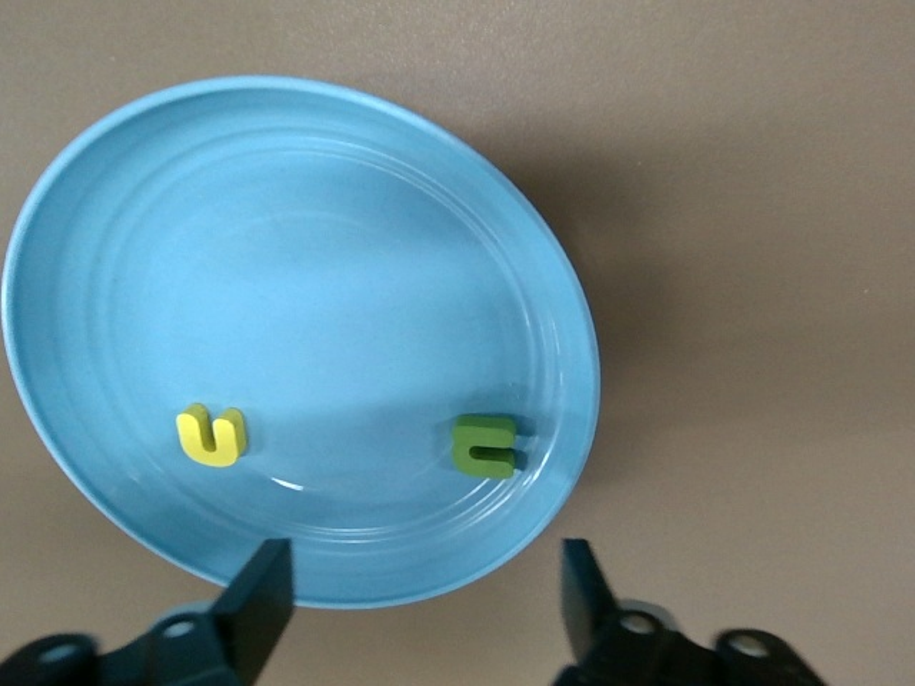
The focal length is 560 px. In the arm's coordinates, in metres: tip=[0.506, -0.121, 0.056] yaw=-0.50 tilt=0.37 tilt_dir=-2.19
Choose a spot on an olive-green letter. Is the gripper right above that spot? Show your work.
Olive-green letter: pixel (486, 445)
Where the gripper would land: (440, 449)
Error right in the picture: about 0.018 m
Error up in the picture: about 0.007 m
Picture right, in the arm's axes = (cos(yaw), sin(yaw)) = (cos(-0.50), sin(-0.50)) = (0.878, -0.479)
Picture up, in the arm's axes = (-sin(yaw), cos(yaw)) = (0.479, 0.878)
Move = error right * picture right + error up * picture up = 0.018 * (0.878, -0.479) + 0.007 * (0.479, 0.878) = (0.019, -0.002) m
Target = tip + move = (0.506, -0.121) + (0.019, -0.002) = (0.525, -0.123) m
Distance to move = sqrt(0.019^2 + (-0.002)^2) = 0.019 m
Lined up (within 0.02 m)? 0.019 < 0.02, so yes
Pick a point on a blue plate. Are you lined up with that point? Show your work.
Blue plate: pixel (316, 286)
Where the gripper would land: (440, 449)
Error right in the picture: about -0.040 m
Error up in the picture: about 0.066 m
Picture right, in the arm's axes = (cos(yaw), sin(yaw)) = (cos(-0.50), sin(-0.50)) = (0.878, -0.479)
Picture up, in the arm's axes = (-sin(yaw), cos(yaw)) = (0.479, 0.878)
Move = error right * picture right + error up * picture up = -0.040 * (0.878, -0.479) + 0.066 * (0.479, 0.878) = (-0.004, 0.077) m
Target = tip + move = (0.506, -0.121) + (-0.004, 0.077) = (0.502, -0.044) m
Distance to move = sqrt((-0.004)^2 + 0.077^2) = 0.077 m
Lined up (within 0.02 m)? 0.077 >= 0.02, so no
